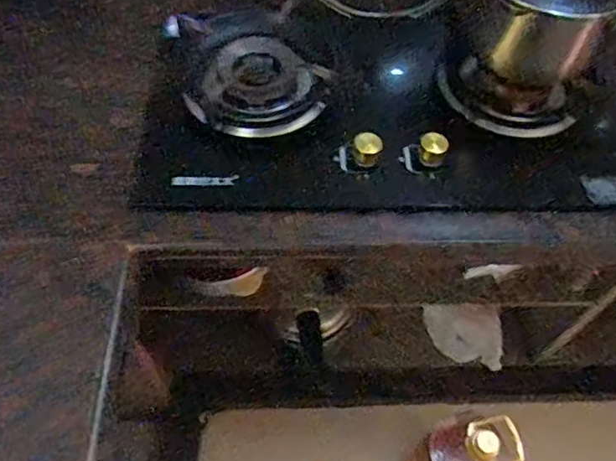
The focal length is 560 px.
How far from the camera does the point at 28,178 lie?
0.764 m

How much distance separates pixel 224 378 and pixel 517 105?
864 millimetres

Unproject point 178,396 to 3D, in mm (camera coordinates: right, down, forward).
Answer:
(-287, 369, 1254)

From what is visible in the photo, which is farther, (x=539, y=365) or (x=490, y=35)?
(x=539, y=365)

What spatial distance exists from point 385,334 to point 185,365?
1.564 ft

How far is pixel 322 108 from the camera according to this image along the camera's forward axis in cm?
80.8

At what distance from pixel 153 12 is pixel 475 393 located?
1.135m

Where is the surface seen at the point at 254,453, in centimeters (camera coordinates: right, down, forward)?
(-12.3, 51.1, 128.8)

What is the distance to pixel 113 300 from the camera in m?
0.660

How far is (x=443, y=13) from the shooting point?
0.845m

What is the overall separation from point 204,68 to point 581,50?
20.61 inches

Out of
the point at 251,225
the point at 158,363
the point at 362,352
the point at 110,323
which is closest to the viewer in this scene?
the point at 110,323

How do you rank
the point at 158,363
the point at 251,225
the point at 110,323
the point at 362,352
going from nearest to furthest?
the point at 110,323 → the point at 251,225 → the point at 158,363 → the point at 362,352

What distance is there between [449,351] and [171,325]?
2.150ft

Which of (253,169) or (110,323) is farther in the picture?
(253,169)

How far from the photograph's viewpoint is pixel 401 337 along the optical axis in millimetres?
1360

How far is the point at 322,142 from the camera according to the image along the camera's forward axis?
2.572ft

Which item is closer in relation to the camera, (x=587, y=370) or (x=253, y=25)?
(x=253, y=25)

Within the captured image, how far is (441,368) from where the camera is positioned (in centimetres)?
136.4

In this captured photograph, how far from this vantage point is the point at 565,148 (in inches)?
32.31

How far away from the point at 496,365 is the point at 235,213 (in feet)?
2.744

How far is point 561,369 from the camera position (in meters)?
1.395

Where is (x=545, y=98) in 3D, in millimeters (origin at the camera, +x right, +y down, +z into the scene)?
(336, -187, 781)
